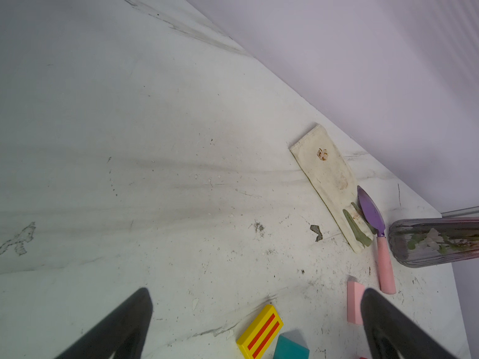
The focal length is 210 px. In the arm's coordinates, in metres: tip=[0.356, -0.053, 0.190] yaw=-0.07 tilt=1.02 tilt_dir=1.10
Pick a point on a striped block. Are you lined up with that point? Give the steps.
Striped block: pixel (256, 338)
Where the gripper would land, going straight down: (171, 294)
Error right in the picture ≈ 0.100 m
Error up in the picture ≈ -0.046 m
Picture right, in the arm's axes = (cos(yaw), sin(yaw)) = (cos(-0.07), sin(-0.07)) = (0.998, -0.070)
Picture up, in the arm's axes = (-sin(yaw), cos(yaw)) = (0.070, 0.998)
Move = error right · picture right + error up · picture up = 0.100 · (0.998, -0.070) + (-0.046) · (0.070, 0.998) = (0.097, -0.053) m
Goal = tip + move = (0.356, -0.053) + (0.097, -0.053) = (0.453, -0.106) m
Length of the move = √(0.097² + (-0.053)²) = 0.111 m
Lined up (within 0.02 m)? 0.111 ≥ 0.02, so no
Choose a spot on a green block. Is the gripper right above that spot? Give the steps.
Green block: pixel (291, 355)
Where the gripper would land, going straight down: (171, 294)
Error right in the picture ≈ 0.153 m
Error up in the picture ≈ -0.068 m
Picture right, in the arm's axes = (cos(yaw), sin(yaw)) = (cos(-0.07), sin(-0.07)) = (0.998, -0.070)
Picture up, in the arm's axes = (-sin(yaw), cos(yaw)) = (0.070, 0.998)
Move = error right · picture right + error up · picture up = 0.153 · (0.998, -0.070) + (-0.068) · (0.070, 0.998) = (0.148, -0.079) m
Goal = tip + move = (0.356, -0.053) + (0.148, -0.079) = (0.504, -0.132) m
Length of the move = √(0.148² + (-0.079)²) = 0.168 m
Lined up (within 0.02 m)? 0.168 ≥ 0.02, so no
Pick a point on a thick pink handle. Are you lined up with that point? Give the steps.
Thick pink handle: pixel (384, 263)
Where the gripper would land, going straight down: (171, 294)
Error right in the picture ≈ 0.392 m
Error up in the picture ≈ 0.043 m
Picture right, in the arm's axes = (cos(yaw), sin(yaw)) = (cos(-0.07), sin(-0.07)) = (0.998, -0.070)
Picture up, in the arm's axes = (-sin(yaw), cos(yaw)) = (0.070, 0.998)
Move = error right · picture right + error up · picture up = 0.392 · (0.998, -0.070) + 0.043 · (0.070, 0.998) = (0.394, 0.015) m
Goal = tip + move = (0.356, -0.053) + (0.394, 0.015) = (0.750, -0.038) m
Length of the move = √(0.394² + 0.015²) = 0.394 m
Lined up (within 0.02 m)? 0.394 ≥ 0.02, so no
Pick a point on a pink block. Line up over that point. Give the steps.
Pink block: pixel (355, 288)
Where the gripper would land, going straight down: (171, 294)
Error right in the picture ≈ 0.304 m
Error up in the picture ≈ 0.001 m
Picture right, in the arm's axes = (cos(yaw), sin(yaw)) = (cos(-0.07), sin(-0.07)) = (0.998, -0.070)
Picture up, in the arm's axes = (-sin(yaw), cos(yaw)) = (0.070, 0.998)
Move = error right · picture right + error up · picture up = 0.304 · (0.998, -0.070) + 0.001 · (0.070, 0.998) = (0.303, -0.020) m
Goal = tip + move = (0.356, -0.053) + (0.303, -0.020) = (0.659, -0.073) m
Length of the move = √(0.303² + (-0.020)²) = 0.304 m
Lined up before the move (within 0.02 m)? 0.304 ≥ 0.02, so no
